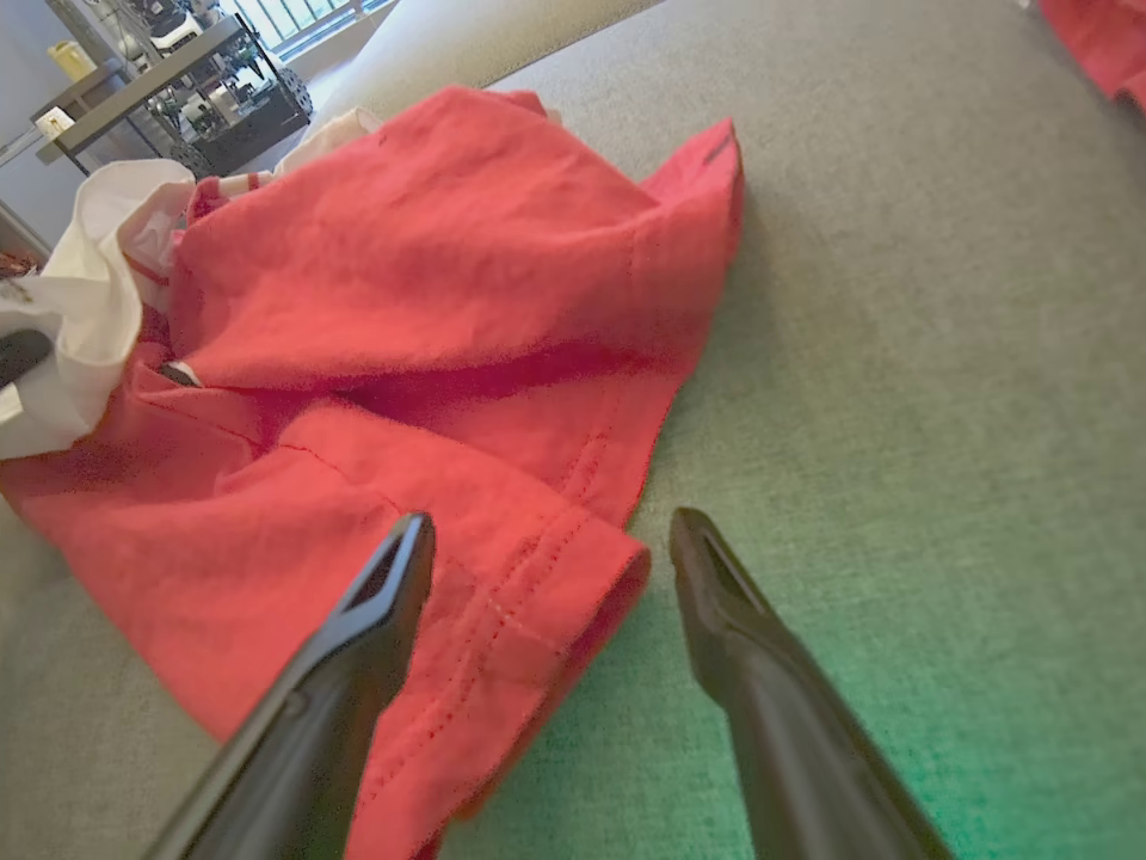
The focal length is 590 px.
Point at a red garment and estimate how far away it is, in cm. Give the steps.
Position in the image: (442, 300)
Edge pixels: (180, 702), (615, 169)
Span in pixels = sqrt((615 - 180)^2 + (702 - 169)^2) = 688 px
Physical span: about 15.9 cm
Depth = focal length * physical span / span in pixels = 590 * 15.9 / 688 = 13.6 cm
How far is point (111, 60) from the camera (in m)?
2.487
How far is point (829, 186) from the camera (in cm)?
14.8
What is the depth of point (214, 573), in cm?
14.6
